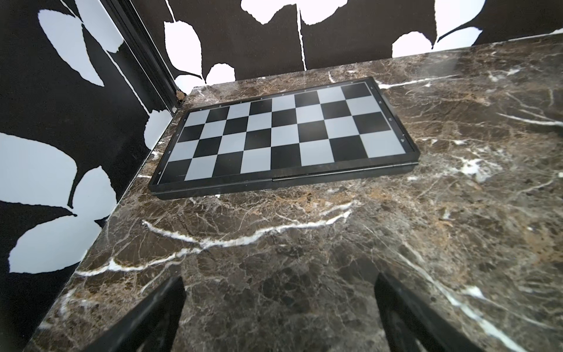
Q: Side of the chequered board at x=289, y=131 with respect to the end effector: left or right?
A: Right
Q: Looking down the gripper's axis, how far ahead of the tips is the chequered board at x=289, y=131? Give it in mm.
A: Around 162 mm
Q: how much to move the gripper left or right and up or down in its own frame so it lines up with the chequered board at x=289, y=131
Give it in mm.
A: 15 mm to the right, then 23 mm up
